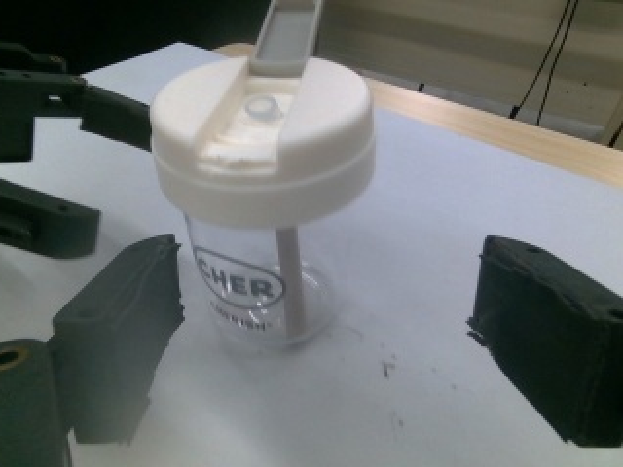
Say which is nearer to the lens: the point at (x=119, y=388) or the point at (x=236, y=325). the point at (x=119, y=388)
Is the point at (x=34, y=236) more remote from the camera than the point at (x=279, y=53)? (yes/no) no
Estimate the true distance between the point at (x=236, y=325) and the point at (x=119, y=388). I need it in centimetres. 12.7 cm
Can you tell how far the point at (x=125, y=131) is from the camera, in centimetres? 21.7 cm
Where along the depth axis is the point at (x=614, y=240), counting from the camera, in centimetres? 26.2 cm
